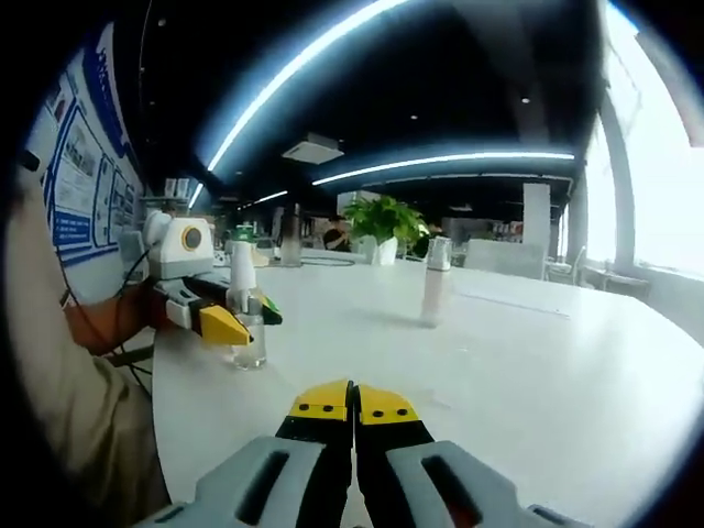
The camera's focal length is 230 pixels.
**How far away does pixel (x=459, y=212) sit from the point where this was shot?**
509.9 cm

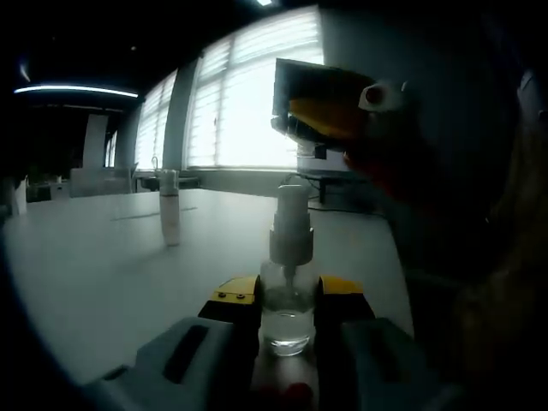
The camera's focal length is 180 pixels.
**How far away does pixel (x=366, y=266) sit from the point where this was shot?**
21.8 cm

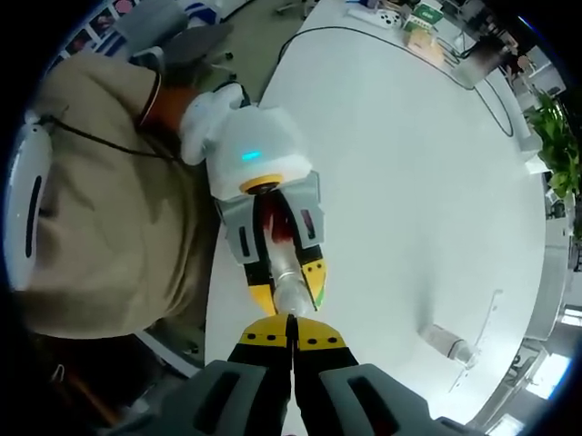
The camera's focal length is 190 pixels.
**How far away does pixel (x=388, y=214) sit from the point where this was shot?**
24.2 cm

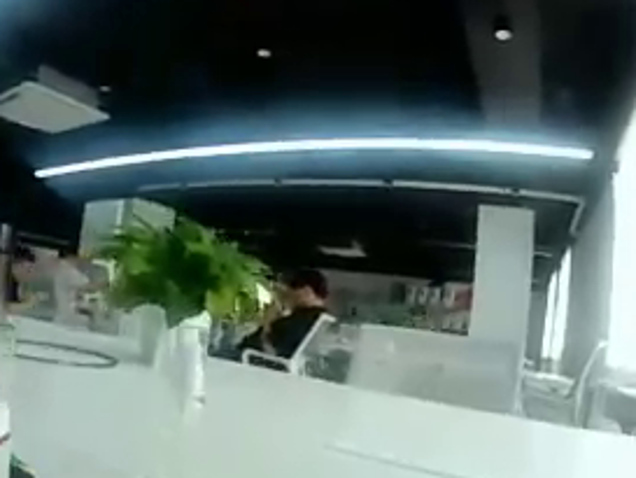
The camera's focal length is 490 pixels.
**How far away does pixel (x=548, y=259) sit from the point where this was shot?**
560.9 cm

